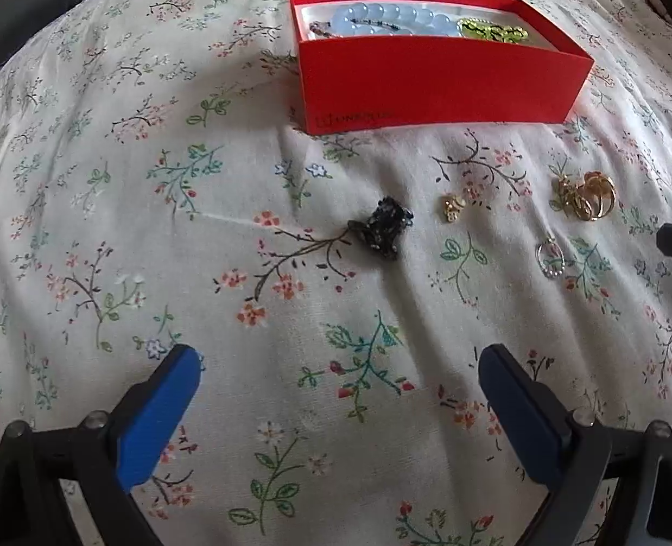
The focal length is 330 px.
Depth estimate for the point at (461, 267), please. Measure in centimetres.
14
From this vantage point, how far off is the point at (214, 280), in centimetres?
13
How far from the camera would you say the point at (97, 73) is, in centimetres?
22
